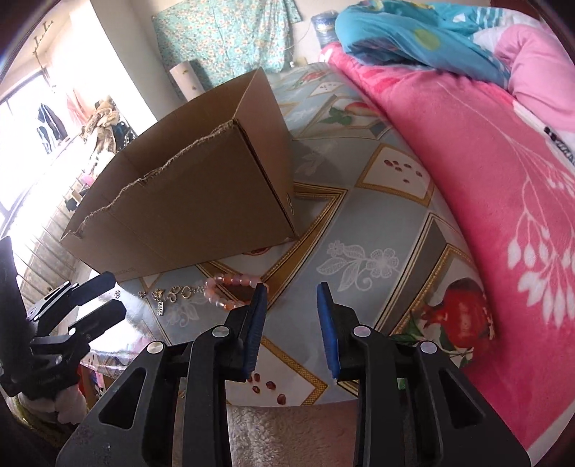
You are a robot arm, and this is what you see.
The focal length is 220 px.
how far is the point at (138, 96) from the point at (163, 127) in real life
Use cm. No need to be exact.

171 centimeters.

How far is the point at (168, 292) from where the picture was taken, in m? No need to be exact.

0.21 meters.

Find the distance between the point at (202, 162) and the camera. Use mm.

129 millimeters.

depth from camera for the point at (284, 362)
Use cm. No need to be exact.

13 centimeters.

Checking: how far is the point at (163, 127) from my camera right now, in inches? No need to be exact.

12 inches.

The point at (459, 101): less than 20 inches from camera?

Yes.

